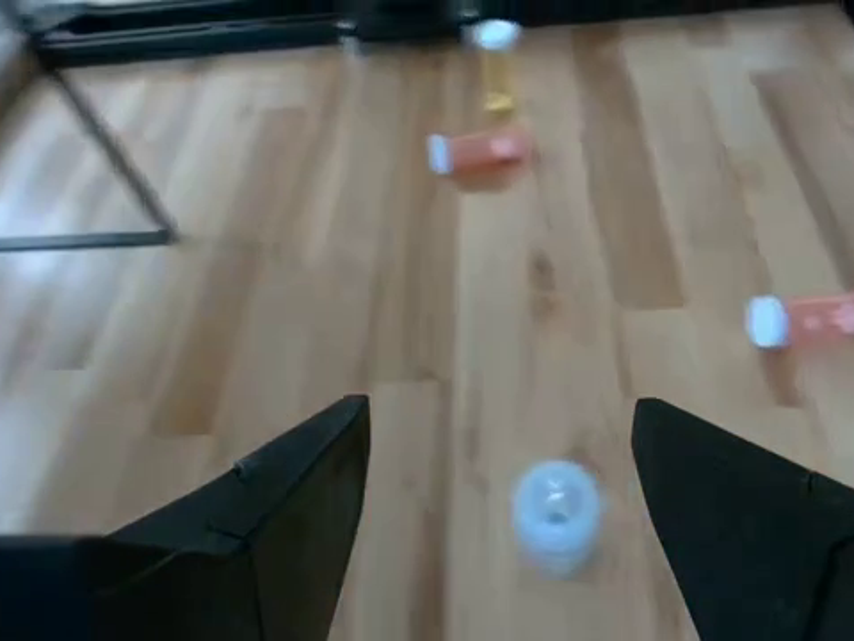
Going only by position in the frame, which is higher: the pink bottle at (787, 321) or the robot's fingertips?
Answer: The pink bottle at (787, 321)
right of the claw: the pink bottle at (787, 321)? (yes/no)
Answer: Yes
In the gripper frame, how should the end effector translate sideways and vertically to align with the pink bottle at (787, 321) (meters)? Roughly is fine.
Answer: Right: 0.16 m and down: 0.04 m
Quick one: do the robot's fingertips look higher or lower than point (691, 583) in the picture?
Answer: Higher
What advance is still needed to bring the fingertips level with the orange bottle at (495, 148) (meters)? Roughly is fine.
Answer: 0.33 m
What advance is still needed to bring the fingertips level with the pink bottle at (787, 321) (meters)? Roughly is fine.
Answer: 0.18 m
